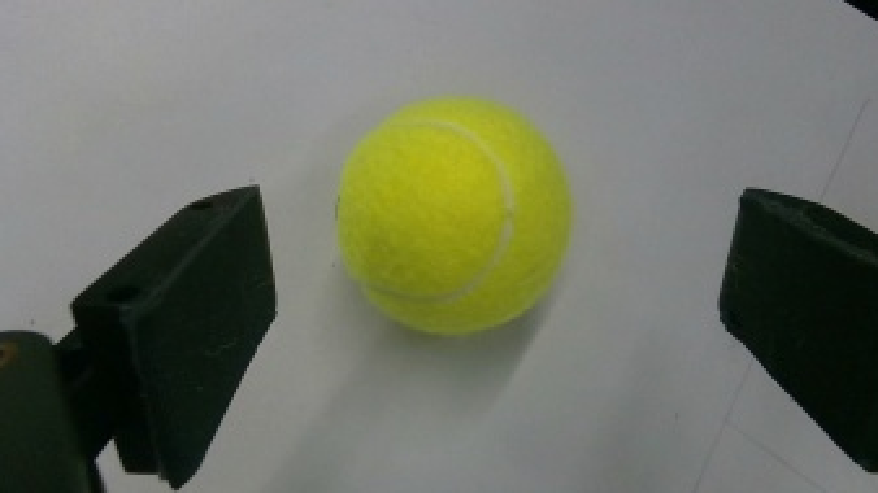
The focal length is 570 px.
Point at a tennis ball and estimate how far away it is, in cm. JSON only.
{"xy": [455, 216], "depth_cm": 13.2}
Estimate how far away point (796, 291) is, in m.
0.08
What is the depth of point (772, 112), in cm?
25.5
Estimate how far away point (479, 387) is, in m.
0.18
